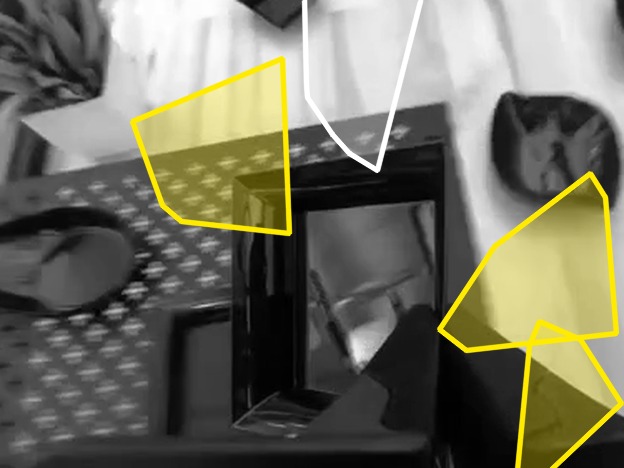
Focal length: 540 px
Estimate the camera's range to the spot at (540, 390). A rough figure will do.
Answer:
64 mm
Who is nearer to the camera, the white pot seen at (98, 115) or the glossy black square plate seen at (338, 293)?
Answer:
The glossy black square plate
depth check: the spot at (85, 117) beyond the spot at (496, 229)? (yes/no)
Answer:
Yes
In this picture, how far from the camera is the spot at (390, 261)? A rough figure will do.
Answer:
129 mm
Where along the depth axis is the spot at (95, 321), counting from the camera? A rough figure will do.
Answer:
238 mm
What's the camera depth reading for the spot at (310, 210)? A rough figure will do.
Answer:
139 mm
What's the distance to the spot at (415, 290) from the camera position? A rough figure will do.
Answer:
125 mm
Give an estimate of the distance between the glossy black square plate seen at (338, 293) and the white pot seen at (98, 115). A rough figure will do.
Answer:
336 mm
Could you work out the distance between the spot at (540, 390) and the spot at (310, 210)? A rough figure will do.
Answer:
84 mm
